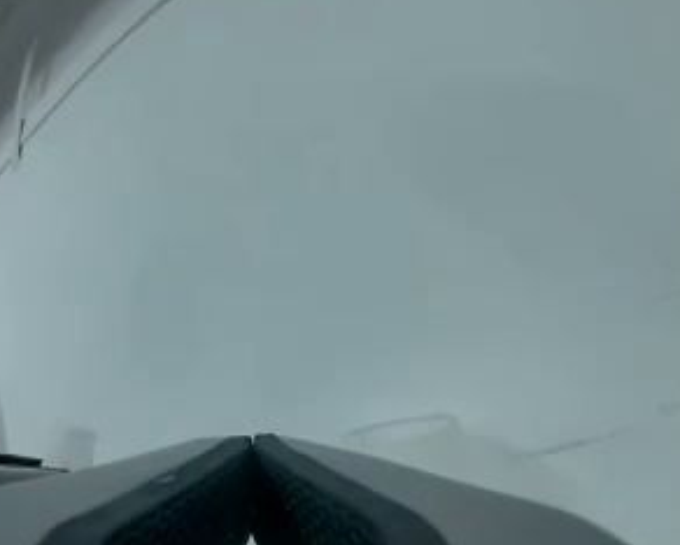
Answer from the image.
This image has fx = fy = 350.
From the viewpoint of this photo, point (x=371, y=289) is 422 millimetres away.
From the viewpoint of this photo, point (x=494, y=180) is 391 millimetres away.
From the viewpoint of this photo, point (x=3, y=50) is 1343 millimetres away.
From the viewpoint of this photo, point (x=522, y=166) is 381 millimetres away.
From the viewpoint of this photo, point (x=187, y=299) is 516 millimetres away.
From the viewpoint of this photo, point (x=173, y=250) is 545 millimetres away.
